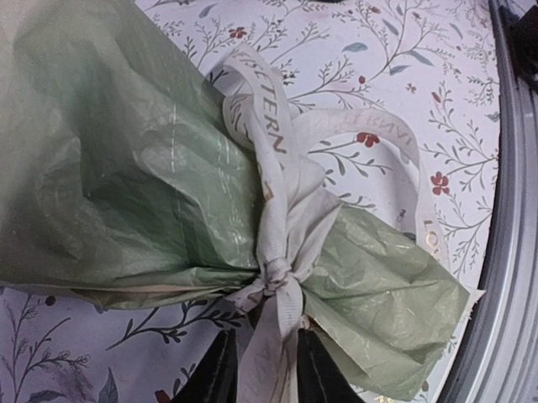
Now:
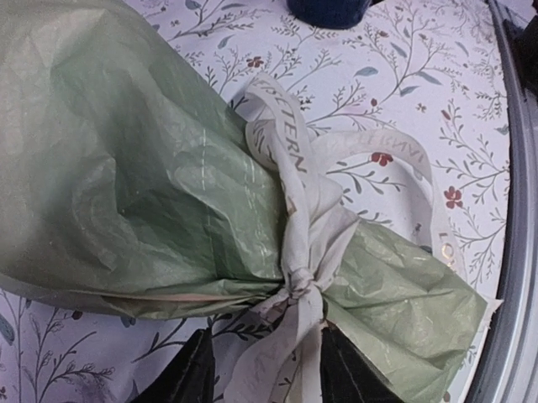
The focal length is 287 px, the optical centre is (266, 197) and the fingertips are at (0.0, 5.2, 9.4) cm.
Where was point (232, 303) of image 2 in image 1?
[205, 293]
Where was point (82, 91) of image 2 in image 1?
[46, 65]
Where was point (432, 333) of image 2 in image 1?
[413, 325]
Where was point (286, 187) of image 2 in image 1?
[262, 170]
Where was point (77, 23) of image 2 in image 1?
out of view
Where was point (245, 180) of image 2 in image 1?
[218, 161]
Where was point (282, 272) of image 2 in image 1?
[258, 261]
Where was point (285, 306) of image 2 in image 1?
[261, 297]
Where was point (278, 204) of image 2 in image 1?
[255, 187]
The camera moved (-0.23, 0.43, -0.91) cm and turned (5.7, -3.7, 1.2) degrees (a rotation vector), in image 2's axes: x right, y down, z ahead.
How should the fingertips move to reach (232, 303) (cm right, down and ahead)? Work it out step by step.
In image 1: (205, 293)
Lens distortion: small
With the camera's turn undone = (205, 293) rotated by (-5.7, 3.7, -1.2) degrees = (225, 326)
Parallax in y = 326 − 303 = 23 px
Pixels from centre = 326 − 197 = 129 px
Depth = (focal length × move down − pixels from centre × move ahead) / parallax = (287 × 0.43 − 129 × (-0.91)) / 23 = (123.41 − (-117.39)) / 23 = 240.8 / 23 = 10.5 cm
Right of the camera ≈ -1.3 cm
Down from the camera ≈ 4.1 cm
Offset = (right, down, depth) − fingertips = (-1.3, 4.1, 10.5) − (0.0, 5.2, 9.4) = (-1.3, -1.1, 1.1) cm
Between the fingers? maybe
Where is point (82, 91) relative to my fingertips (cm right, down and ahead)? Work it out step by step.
In image 1: (46, 65)
Lens distortion: too large to triangulate
Depth ≈ 9.7 cm
Right of the camera ≈ -7.7 cm
Down from the camera ≈ -4.5 cm
Offset = (right, down, depth) − fingertips = (-7.7, -4.5, 9.7) − (0.0, 5.2, 9.4) = (-7.7, -9.7, 0.3) cm
Between the fingers? no
